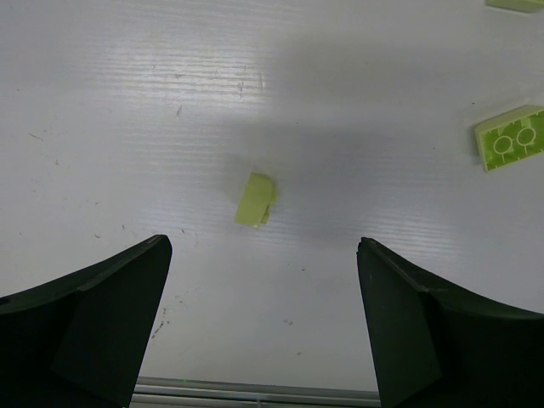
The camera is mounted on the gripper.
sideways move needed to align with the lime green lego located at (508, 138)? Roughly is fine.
right by 0.17 m
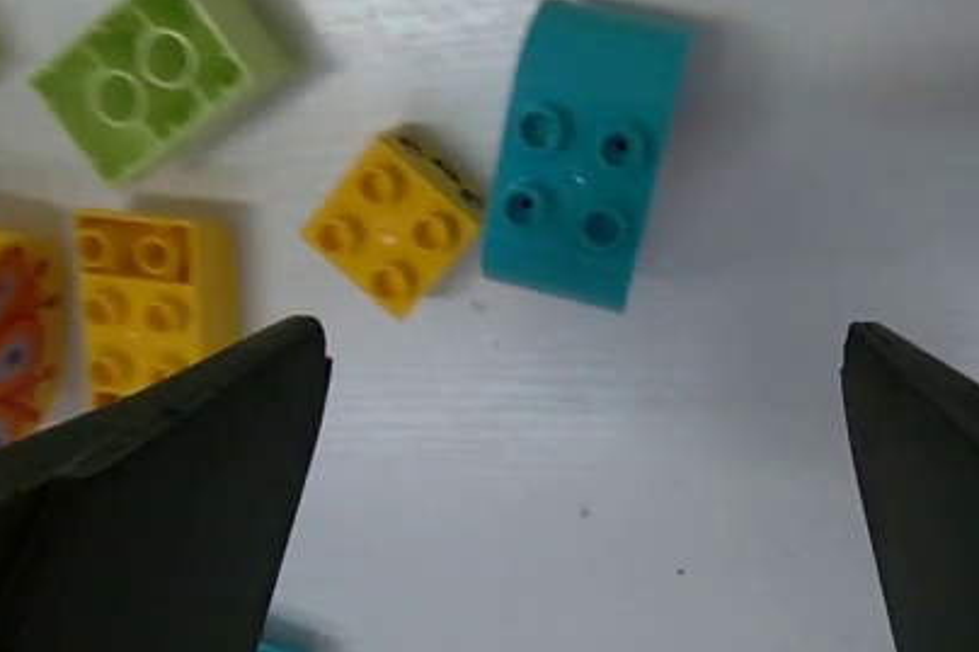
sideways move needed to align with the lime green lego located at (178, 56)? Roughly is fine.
left by 0.09 m
